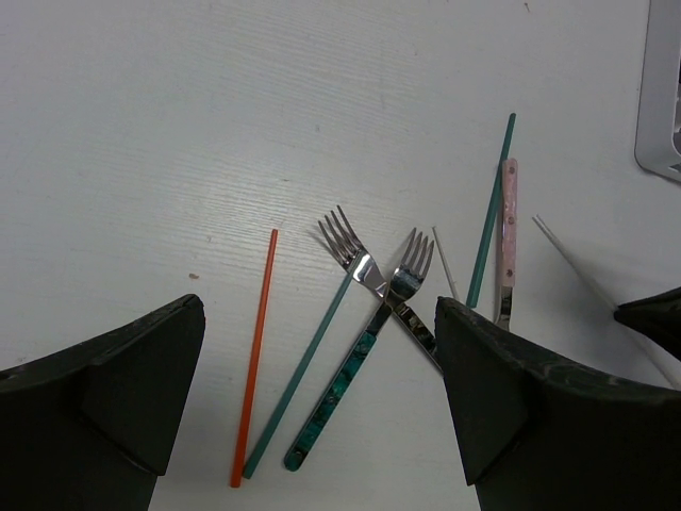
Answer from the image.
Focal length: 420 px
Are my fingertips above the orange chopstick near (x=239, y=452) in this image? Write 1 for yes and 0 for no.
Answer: 1.
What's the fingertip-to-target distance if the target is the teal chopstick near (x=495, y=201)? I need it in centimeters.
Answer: 28 centimeters.
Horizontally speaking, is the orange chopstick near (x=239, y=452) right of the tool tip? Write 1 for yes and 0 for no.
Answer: 0
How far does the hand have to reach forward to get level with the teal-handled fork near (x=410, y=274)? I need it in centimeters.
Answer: 12 centimeters.
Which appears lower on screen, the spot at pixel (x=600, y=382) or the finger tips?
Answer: The spot at pixel (x=600, y=382).
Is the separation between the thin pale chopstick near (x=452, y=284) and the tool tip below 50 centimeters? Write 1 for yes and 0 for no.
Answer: 1
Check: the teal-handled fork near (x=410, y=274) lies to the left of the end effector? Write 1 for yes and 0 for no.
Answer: 0
